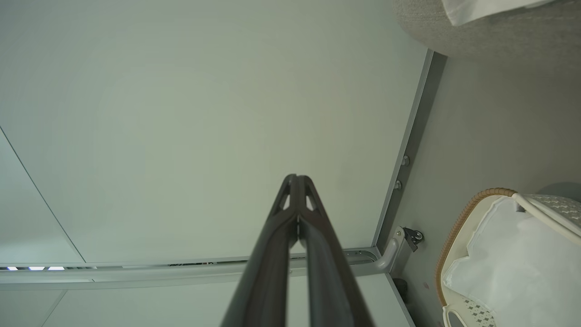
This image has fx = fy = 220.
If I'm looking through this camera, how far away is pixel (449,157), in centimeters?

59.9

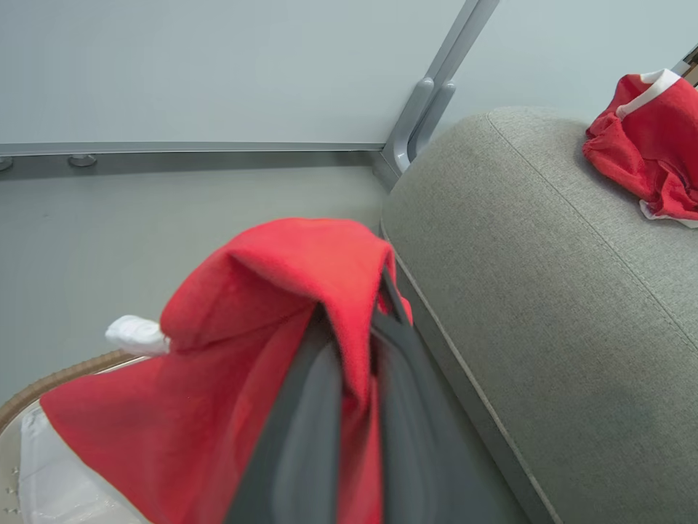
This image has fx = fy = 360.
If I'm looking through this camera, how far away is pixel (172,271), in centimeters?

49.2

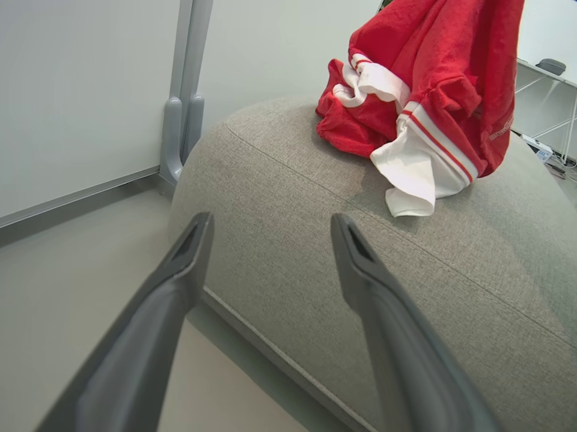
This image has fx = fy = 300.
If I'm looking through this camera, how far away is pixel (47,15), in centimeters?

31.5

